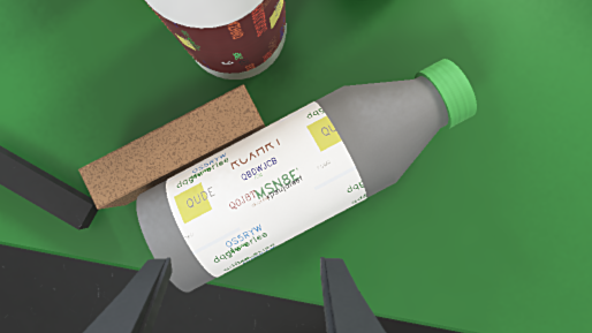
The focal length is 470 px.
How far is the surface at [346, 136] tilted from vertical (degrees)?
82°

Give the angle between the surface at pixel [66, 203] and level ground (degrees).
0°

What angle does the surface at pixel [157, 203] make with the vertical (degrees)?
50°

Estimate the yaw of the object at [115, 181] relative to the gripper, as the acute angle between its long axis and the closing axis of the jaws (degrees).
27°

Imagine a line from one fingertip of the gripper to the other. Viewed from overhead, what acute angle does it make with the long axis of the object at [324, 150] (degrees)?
27°

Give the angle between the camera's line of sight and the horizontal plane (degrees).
88°

